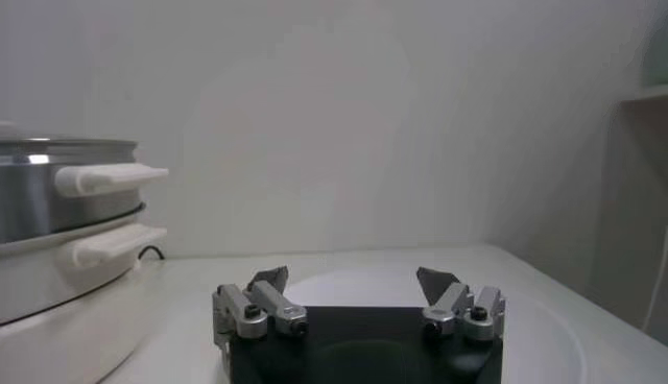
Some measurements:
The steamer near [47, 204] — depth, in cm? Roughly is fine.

About 26 cm.

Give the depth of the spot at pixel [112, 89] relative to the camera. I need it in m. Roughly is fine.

About 0.64 m.

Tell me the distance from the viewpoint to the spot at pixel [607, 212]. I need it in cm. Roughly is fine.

About 70 cm.

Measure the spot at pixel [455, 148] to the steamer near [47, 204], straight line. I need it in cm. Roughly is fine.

About 61 cm.

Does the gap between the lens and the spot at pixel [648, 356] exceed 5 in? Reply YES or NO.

YES.

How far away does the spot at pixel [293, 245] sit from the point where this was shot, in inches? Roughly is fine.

About 27 in.

